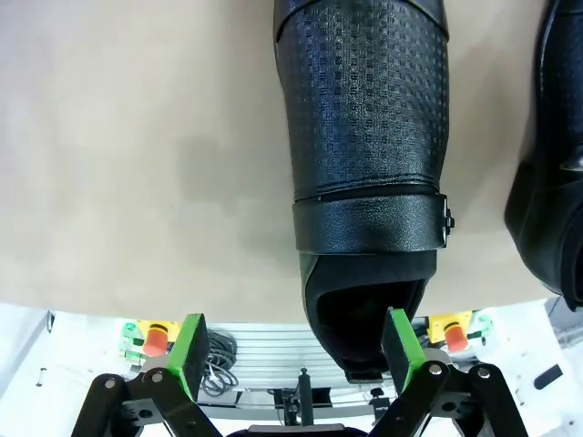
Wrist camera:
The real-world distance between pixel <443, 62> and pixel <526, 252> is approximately 16.4 centimeters.
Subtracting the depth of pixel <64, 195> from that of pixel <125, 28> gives -6.9 centimeters.
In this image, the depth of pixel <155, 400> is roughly 8.2 centimeters.
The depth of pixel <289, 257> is 26.1 centimeters.
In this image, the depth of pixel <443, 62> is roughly 12.4 centimeters.
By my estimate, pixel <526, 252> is 20.4 centimeters from the camera.
